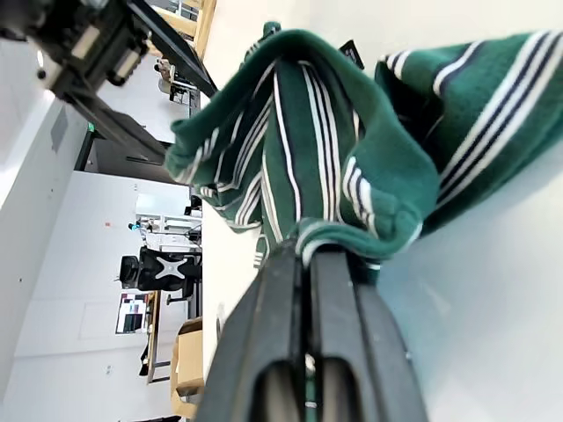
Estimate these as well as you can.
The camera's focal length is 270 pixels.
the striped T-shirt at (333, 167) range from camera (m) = 0.118
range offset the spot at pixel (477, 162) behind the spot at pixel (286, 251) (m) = 0.023
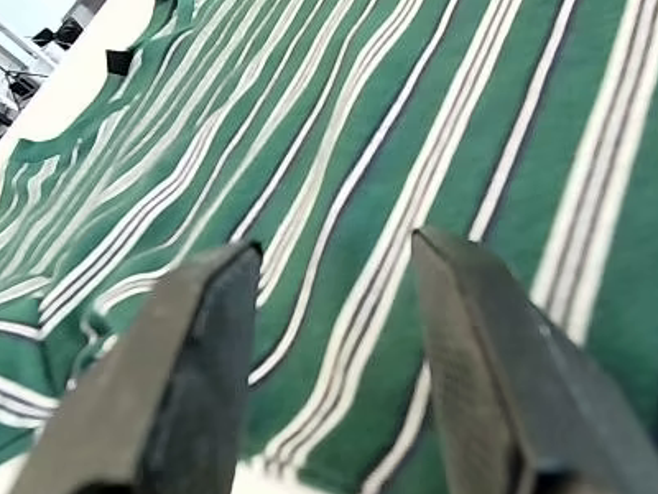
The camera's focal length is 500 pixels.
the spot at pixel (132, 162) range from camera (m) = 0.283
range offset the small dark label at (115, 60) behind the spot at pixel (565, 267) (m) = 0.321
